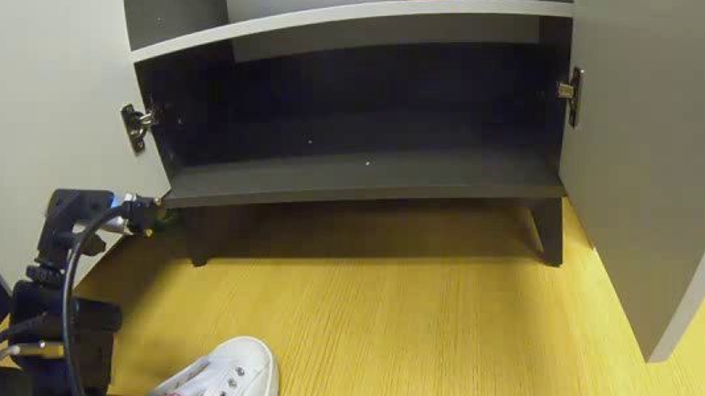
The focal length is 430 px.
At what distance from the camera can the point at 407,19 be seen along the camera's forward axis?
0.613 metres

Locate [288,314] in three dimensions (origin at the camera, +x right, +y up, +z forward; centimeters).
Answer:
(-7.4, -14.2, 44.2)

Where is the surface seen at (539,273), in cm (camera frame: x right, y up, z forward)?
(21.0, -9.6, 43.4)

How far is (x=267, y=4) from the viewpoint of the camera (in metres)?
0.613

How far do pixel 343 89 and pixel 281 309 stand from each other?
0.420 meters

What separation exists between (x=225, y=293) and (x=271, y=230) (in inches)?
5.61

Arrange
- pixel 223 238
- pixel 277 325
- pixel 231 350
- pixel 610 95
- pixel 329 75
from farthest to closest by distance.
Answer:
pixel 329 75 > pixel 223 238 > pixel 277 325 > pixel 231 350 > pixel 610 95

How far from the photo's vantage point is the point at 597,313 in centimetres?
36.1

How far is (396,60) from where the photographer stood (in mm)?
646

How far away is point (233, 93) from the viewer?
0.679 m

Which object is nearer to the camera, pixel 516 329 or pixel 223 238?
pixel 516 329

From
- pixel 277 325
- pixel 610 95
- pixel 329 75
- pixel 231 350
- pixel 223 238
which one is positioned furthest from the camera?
pixel 329 75

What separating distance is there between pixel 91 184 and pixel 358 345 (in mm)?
326

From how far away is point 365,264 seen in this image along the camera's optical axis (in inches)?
19.72

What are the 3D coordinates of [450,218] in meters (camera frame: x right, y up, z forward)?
(0.134, -0.031, 0.562)

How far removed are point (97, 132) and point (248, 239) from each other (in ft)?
0.953

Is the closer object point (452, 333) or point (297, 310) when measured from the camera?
point (452, 333)

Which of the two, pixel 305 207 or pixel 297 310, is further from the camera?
pixel 305 207

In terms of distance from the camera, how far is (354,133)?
574 mm

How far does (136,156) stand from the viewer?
428 mm

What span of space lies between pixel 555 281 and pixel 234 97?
589mm

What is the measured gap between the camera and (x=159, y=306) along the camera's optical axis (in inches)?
19.18

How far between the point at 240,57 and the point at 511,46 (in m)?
0.447
